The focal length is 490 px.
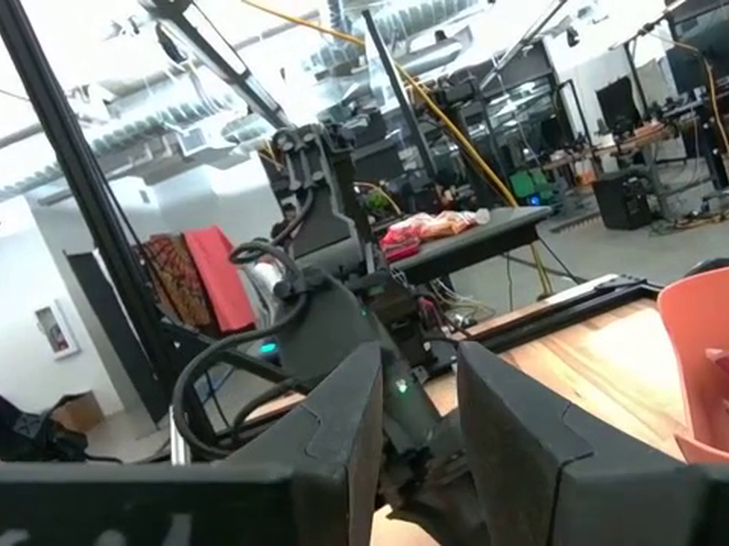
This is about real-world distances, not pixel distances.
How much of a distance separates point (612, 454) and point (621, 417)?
0.473 m

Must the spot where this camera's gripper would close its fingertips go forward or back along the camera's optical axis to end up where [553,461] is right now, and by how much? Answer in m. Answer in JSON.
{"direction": "back", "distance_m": 0.049}

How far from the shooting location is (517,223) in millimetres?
1058

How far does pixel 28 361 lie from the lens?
4.428 metres

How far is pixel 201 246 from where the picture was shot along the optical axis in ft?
13.961

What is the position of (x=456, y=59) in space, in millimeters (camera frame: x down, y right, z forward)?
(-2152, 929, 4945)

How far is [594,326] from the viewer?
2.283 ft

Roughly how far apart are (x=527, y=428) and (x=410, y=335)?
70.4cm

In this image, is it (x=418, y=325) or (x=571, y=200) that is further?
(x=571, y=200)

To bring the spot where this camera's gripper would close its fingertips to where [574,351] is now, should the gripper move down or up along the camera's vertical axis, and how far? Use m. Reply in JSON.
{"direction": "down", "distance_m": 0.084}

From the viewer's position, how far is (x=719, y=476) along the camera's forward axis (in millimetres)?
34

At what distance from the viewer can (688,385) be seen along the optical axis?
0.364 m

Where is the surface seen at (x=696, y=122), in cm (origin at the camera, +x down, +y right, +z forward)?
(-113.5, 249.2, 361.0)

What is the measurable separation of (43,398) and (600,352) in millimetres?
5121

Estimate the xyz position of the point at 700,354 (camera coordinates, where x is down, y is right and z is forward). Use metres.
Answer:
(0.069, 0.284, 0.405)

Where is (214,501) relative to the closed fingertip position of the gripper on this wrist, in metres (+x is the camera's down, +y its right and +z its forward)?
(-0.003, -0.024, -0.074)

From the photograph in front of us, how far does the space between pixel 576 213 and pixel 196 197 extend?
3922mm

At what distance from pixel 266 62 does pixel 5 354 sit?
11.328 ft

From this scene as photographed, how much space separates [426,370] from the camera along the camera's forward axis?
0.735 m

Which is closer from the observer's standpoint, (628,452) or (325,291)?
(628,452)

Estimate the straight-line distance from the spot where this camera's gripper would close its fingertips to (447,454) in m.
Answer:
0.187

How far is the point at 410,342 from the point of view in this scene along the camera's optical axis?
0.762m

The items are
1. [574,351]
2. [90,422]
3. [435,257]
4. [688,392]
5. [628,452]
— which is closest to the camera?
[628,452]

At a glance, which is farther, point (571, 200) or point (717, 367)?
point (571, 200)

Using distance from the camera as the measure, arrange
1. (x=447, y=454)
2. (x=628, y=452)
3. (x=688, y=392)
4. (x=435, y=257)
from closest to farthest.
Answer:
1. (x=628, y=452)
2. (x=447, y=454)
3. (x=688, y=392)
4. (x=435, y=257)

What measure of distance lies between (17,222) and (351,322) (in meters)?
5.127

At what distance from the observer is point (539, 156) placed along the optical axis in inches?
204.37
